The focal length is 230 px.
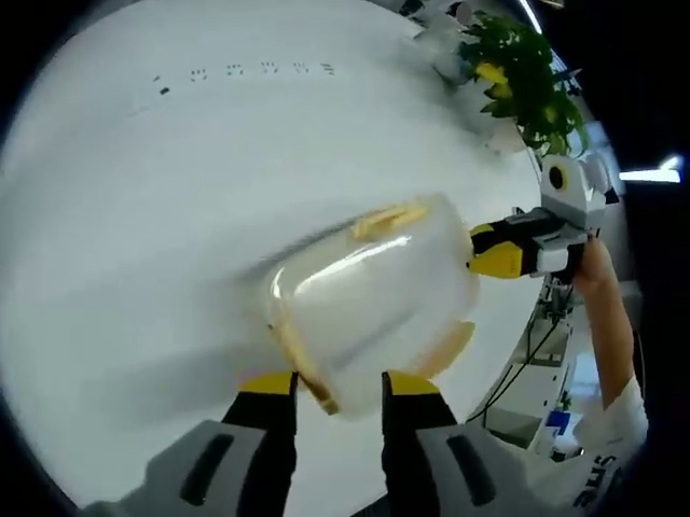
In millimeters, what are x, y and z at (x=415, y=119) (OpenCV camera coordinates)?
(113, -228, 285)

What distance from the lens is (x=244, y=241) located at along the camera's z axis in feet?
0.545

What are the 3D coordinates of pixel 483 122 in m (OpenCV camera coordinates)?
(0.322, -0.329, 0.366)

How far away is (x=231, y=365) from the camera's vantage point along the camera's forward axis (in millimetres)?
149

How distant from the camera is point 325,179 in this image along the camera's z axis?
20.4 cm

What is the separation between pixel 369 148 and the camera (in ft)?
0.763

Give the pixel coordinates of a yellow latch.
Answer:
[303,362]

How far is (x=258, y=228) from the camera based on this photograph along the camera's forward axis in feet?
0.565

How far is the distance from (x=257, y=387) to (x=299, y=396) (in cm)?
10.7

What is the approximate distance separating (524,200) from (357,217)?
0.637 metres

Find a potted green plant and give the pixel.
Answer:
[529, 77]

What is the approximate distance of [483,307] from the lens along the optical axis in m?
0.314

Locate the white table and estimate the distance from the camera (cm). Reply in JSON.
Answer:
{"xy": [162, 215], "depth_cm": 13.5}

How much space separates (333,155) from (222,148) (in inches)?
4.29

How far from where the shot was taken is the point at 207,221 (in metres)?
0.153

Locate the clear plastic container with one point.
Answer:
(366, 296)

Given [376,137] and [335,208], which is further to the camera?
[376,137]

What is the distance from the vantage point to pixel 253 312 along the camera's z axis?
165 millimetres

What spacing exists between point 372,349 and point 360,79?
34.8 centimetres

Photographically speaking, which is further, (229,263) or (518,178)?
(518,178)
